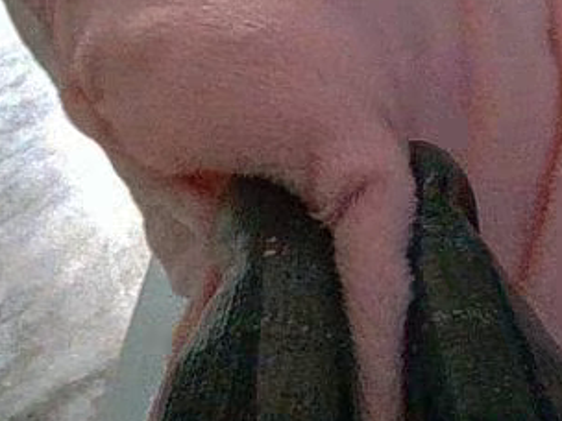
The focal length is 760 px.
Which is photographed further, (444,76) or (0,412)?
(0,412)

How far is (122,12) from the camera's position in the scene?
108mm

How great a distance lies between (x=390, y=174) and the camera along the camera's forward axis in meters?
0.07

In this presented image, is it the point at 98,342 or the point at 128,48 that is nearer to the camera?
the point at 128,48

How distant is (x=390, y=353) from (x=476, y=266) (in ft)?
0.04

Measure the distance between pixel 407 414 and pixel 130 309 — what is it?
755 mm

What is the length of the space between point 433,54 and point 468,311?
0.06m

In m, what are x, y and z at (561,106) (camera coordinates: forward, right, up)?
(0.121, 0.046, 0.017)

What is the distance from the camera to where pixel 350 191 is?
7.3cm

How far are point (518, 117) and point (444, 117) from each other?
0.01 meters

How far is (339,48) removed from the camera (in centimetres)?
8.3

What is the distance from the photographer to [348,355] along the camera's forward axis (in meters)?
0.07

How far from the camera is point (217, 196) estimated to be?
0.298 ft

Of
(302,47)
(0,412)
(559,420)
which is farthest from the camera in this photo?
(0,412)

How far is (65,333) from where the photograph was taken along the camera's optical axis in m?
0.76

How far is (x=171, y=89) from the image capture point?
0.284ft

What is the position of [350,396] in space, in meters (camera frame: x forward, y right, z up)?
(0.064, 0.006, -0.015)

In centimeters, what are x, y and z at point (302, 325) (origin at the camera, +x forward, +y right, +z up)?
(6.5, 0.2, -1.0)

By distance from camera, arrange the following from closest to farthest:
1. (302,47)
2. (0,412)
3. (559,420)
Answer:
(559,420) < (302,47) < (0,412)

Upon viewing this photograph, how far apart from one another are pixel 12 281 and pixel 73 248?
0.256 feet

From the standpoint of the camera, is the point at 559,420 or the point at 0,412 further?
the point at 0,412

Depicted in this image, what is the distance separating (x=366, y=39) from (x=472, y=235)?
0.098 feet

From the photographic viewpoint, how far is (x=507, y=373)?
61mm
